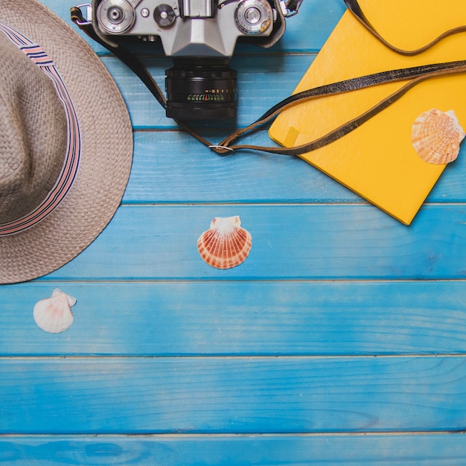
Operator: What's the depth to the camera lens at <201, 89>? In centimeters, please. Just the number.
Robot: 56.8
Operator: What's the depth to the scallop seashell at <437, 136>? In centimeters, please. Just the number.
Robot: 61.0
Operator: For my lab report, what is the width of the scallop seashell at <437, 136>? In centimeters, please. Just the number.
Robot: 4.9
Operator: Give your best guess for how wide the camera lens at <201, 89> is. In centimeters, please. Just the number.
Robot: 6.0
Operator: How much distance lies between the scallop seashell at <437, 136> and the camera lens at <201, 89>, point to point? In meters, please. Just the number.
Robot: 0.218
